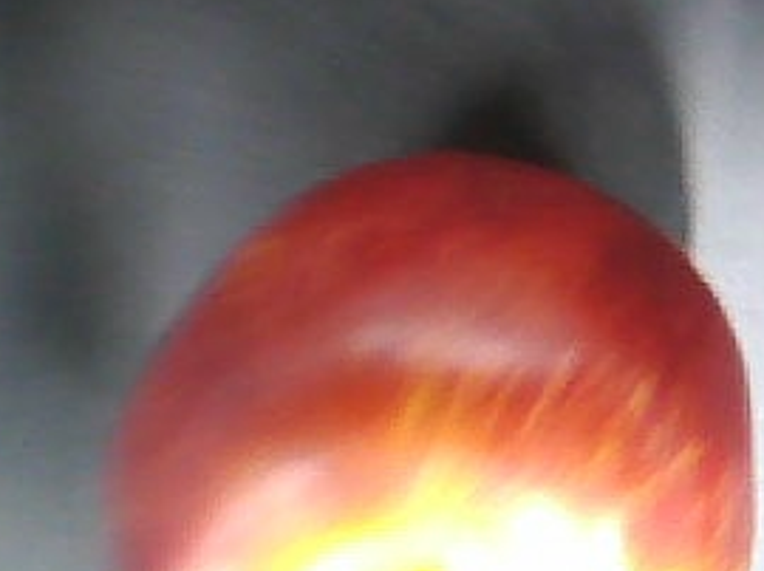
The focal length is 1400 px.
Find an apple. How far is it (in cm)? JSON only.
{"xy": [437, 462], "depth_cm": 14.6}
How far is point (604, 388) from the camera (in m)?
0.148
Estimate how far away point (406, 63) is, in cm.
21.9
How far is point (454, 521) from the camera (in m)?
0.145
